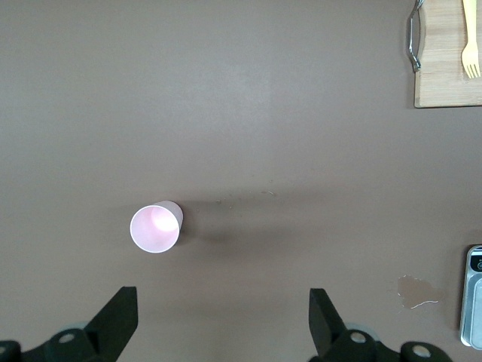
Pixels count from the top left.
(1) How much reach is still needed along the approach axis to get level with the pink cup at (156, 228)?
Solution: 36.2 cm
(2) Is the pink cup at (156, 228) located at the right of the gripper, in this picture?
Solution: no
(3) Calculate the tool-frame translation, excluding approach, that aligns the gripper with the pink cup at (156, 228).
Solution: left by 14.8 cm, down by 4.9 cm
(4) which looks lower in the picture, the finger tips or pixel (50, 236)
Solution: the finger tips
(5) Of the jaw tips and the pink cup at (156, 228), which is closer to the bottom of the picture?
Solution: the jaw tips
